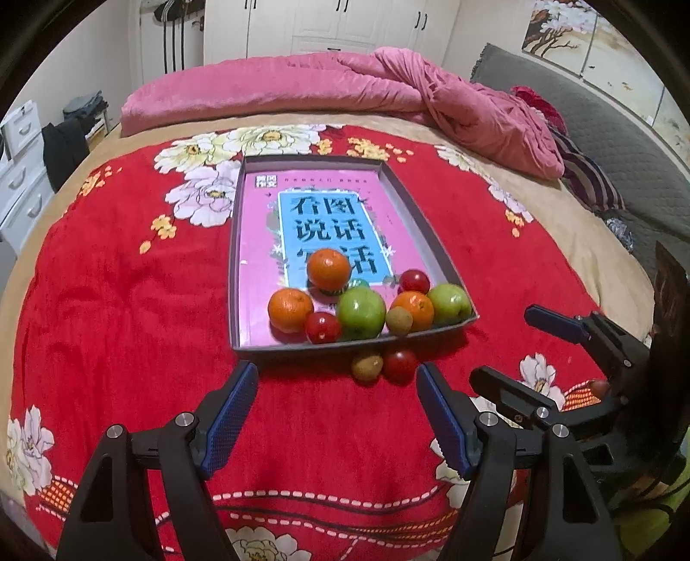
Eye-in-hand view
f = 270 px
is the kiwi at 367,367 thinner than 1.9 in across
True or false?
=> True.
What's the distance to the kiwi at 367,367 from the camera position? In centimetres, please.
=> Roughly 21.2 cm.
